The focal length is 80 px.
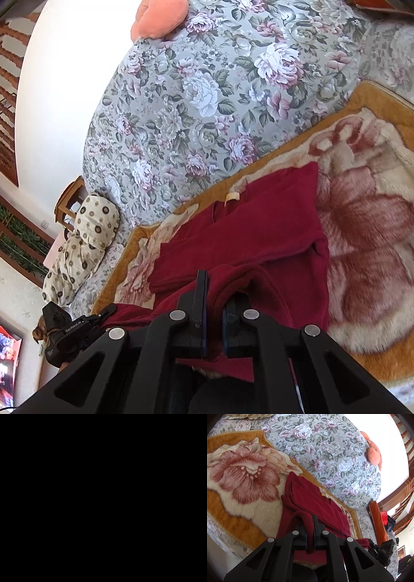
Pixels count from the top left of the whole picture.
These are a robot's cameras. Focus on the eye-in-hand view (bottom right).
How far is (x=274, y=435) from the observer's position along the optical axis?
1.129ft

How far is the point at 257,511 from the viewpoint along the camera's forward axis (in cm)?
15.2

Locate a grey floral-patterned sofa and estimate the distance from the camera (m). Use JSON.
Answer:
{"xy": [323, 453], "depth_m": 0.452}

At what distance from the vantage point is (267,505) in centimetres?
18.0

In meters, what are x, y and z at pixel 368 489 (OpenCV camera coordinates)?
(0.582, -0.090, 0.628)

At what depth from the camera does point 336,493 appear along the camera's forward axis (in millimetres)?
598

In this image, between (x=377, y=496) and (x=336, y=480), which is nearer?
(x=336, y=480)

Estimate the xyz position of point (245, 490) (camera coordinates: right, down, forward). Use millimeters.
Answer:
(-158, -21, 150)

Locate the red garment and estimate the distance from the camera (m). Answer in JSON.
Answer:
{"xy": [320, 504], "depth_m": 0.310}

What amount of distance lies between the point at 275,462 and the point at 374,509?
881mm

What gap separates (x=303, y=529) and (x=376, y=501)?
3.324ft

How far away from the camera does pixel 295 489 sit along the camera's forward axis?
0.791 feet

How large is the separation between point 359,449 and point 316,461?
0.372 meters

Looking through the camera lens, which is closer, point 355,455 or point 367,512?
point 355,455

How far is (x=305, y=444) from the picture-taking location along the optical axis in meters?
0.409

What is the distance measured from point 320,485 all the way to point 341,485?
0.563ft

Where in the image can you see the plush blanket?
(239, 476)

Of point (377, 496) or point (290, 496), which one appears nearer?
point (290, 496)

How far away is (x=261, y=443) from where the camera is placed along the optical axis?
0.329 m

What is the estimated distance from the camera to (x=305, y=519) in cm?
9.8
